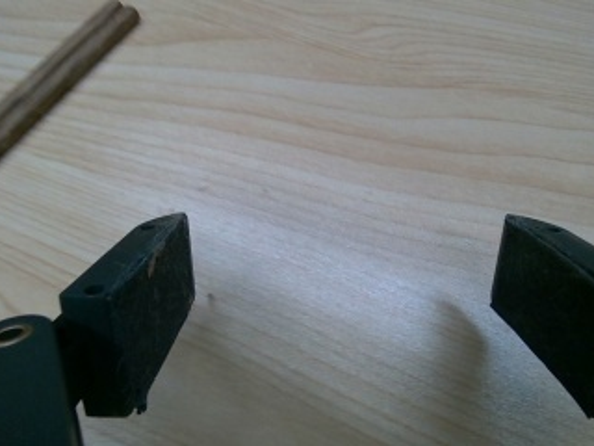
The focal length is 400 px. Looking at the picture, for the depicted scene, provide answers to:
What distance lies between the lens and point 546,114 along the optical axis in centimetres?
14.8

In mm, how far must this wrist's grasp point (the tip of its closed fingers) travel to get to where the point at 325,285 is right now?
12

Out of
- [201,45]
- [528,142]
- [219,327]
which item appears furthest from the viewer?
[201,45]

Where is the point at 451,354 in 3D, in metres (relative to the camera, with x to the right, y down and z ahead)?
(0.040, 0.034, 0.104)

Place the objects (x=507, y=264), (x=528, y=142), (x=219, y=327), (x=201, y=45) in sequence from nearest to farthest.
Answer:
(x=507, y=264)
(x=219, y=327)
(x=528, y=142)
(x=201, y=45)

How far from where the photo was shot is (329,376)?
0.10 m

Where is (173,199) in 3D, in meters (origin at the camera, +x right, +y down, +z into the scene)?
(-0.039, -0.007, 0.129)

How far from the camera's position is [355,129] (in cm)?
14.3

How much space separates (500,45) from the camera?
0.17 metres

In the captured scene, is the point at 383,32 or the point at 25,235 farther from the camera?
the point at 383,32

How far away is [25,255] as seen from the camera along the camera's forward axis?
119 mm

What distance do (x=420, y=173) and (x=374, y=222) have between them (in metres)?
0.03

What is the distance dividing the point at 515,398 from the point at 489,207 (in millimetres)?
57

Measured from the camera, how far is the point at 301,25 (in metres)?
0.17

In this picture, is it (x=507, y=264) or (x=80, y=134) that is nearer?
(x=507, y=264)

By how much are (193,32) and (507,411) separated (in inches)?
6.91

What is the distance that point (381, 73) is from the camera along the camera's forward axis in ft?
0.52

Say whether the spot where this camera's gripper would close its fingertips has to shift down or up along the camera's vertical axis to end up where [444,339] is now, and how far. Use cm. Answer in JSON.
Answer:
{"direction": "down", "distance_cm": 2.4}

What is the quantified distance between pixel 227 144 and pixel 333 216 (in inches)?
1.80

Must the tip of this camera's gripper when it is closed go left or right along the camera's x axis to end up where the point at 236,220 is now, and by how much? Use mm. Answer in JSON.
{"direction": "left", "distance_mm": 31}

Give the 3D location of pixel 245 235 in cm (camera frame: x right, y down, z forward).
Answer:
(-1.5, 0.4, 12.2)

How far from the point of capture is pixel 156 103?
5.91 inches

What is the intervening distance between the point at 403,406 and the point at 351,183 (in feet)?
0.22

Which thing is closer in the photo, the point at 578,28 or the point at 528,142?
the point at 528,142

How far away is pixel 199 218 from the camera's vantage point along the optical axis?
125mm

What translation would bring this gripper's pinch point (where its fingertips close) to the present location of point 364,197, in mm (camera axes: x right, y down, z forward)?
(9, -14, 17)

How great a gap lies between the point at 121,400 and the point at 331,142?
102 millimetres
